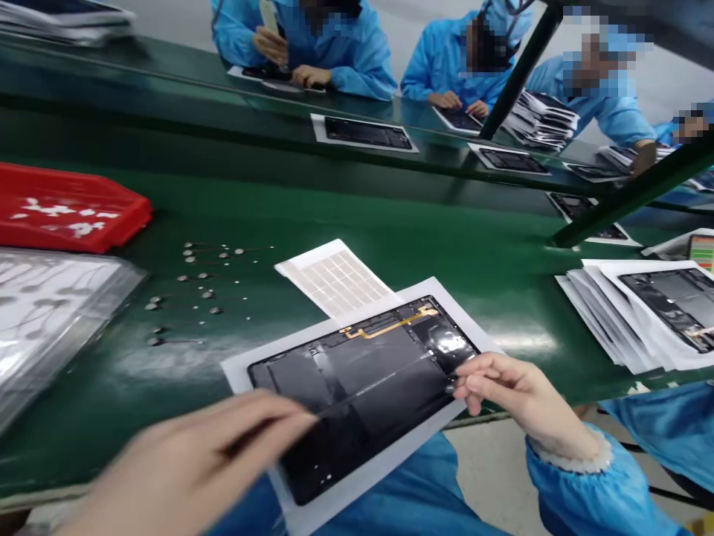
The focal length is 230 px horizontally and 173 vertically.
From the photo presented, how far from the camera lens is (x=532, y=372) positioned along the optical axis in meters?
0.18

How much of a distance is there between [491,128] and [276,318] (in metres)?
1.02

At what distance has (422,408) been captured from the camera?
0.816 ft

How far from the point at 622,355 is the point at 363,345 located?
381 millimetres

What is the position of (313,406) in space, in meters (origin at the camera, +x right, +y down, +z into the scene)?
(-0.041, 0.187, 0.258)

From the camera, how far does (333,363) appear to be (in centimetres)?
28.4

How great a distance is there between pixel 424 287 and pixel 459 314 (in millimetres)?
76

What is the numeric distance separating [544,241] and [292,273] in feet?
1.67

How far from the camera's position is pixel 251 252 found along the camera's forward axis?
0.38m

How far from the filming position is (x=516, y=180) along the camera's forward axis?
596mm

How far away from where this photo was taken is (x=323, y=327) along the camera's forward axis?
308mm

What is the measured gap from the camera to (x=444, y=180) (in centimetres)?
95.9

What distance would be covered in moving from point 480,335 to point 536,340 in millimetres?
94

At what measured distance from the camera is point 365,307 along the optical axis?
0.32 metres

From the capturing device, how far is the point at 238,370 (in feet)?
0.93

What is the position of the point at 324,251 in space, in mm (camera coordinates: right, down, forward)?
(-40, -30, 345)

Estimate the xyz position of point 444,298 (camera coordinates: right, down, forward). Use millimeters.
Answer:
(129, 62, 323)

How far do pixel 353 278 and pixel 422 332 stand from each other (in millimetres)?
137
